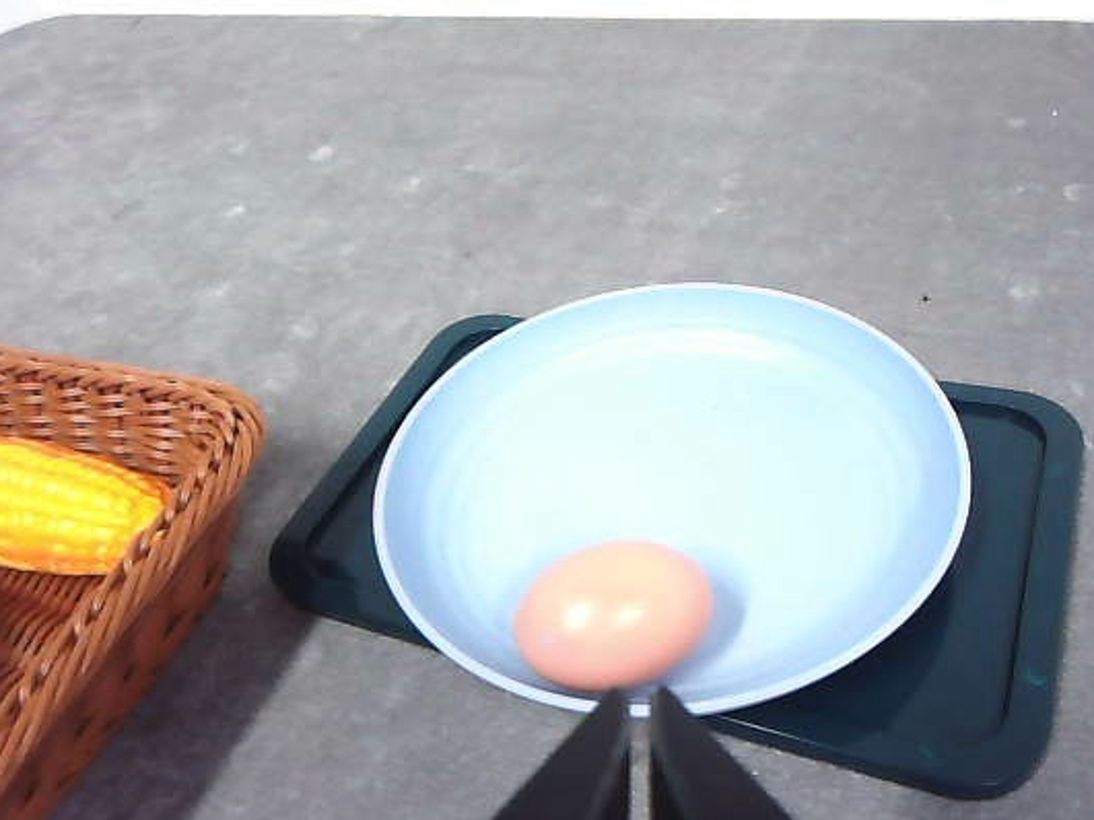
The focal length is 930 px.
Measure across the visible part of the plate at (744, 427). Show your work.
Real size ~ 19.4 cm
Opposite edges: (375, 498), (969, 498)
Size in the image = 969 - 375 = 594 px
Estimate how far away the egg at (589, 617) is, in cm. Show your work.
Real size ~ 5.7 cm
Opposite edges: (516, 624), (711, 606)
Size in the image = sqrt((711 - 516)**2 + (624 - 606)**2) = 196 px
Distance = focal length * real size / size in the image = 930 * 5.7 / 196 = 27.0 cm
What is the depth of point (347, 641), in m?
0.321
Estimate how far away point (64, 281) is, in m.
0.506
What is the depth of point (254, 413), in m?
0.317
